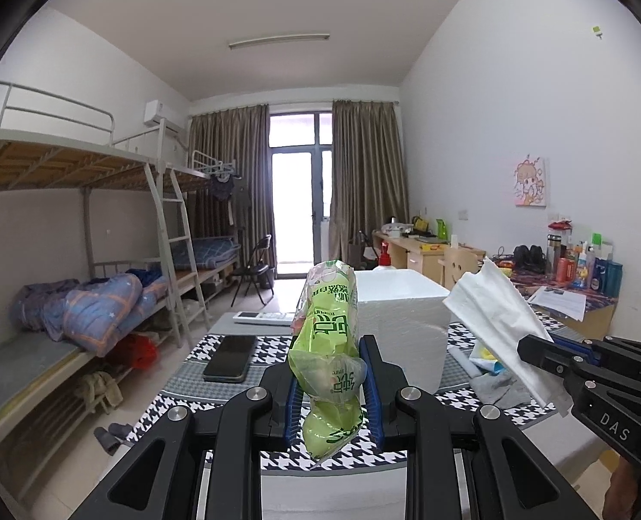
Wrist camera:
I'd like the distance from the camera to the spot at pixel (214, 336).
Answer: Around 57 centimeters.
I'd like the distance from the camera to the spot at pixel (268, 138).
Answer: Around 373 centimeters.
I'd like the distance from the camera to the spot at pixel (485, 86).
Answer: Around 144 centimeters.
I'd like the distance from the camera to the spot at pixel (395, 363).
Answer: Around 32 centimeters.
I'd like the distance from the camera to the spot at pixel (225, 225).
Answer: Around 386 centimeters.
